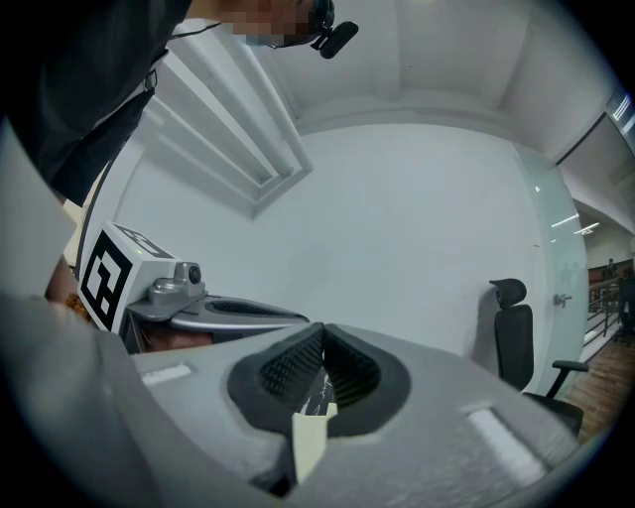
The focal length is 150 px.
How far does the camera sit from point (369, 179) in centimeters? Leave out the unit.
95.5

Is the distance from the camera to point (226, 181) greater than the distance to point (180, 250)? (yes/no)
Yes

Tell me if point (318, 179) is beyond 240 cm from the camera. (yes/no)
No

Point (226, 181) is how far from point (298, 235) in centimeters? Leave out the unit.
71.0

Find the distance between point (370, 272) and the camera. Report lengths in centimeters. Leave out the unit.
85.0

